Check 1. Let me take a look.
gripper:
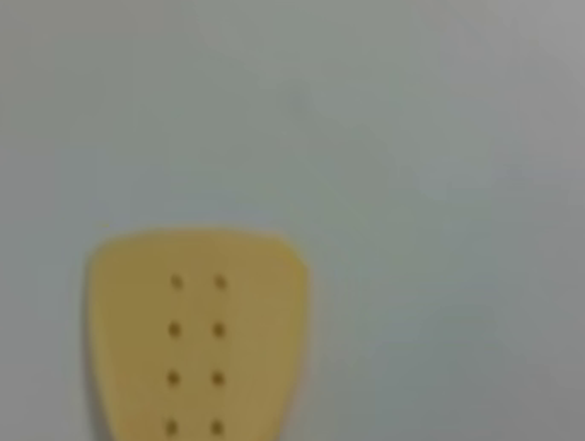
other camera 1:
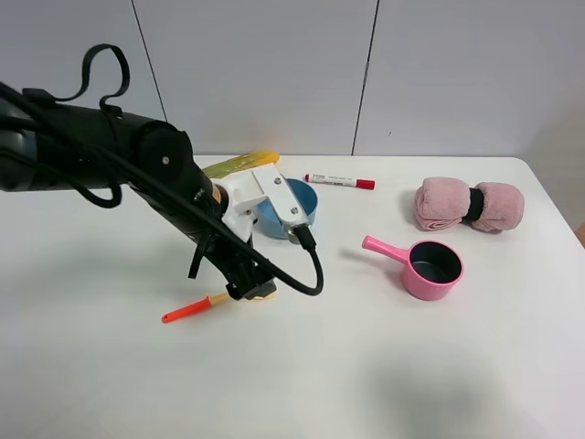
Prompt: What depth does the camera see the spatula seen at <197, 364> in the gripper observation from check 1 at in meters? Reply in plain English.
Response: 0.218 m from the camera.

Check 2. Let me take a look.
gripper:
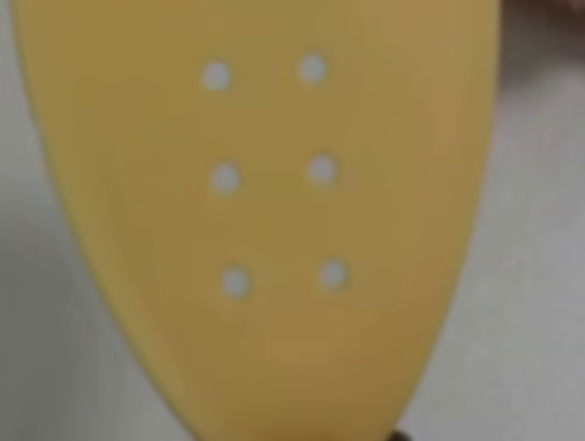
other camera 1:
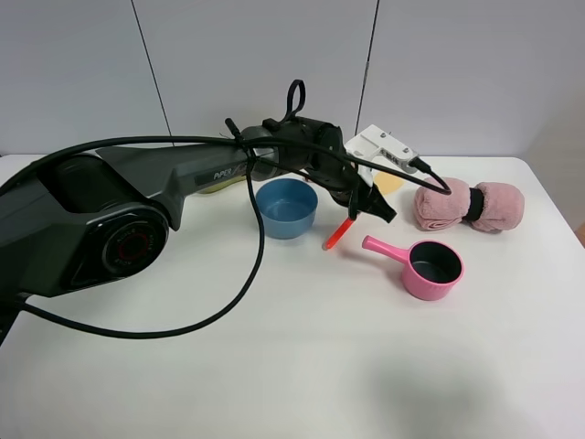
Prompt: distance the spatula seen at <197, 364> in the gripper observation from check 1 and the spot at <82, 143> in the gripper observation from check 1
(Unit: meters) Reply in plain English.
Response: Around 0.057 m.

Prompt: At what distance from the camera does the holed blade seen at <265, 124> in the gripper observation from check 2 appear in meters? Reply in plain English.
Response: Maybe 0.093 m.

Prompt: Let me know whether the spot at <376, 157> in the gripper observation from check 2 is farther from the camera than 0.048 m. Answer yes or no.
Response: yes

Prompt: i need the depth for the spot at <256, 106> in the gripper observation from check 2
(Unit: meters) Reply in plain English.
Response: It's about 0.093 m away.

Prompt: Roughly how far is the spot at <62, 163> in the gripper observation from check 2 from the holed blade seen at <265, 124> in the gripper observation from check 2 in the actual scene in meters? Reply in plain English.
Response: 0.018 m

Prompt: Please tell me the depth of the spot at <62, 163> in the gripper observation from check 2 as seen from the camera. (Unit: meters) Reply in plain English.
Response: Approximately 0.092 m.

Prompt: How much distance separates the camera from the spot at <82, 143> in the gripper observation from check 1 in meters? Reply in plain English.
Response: About 0.233 m.

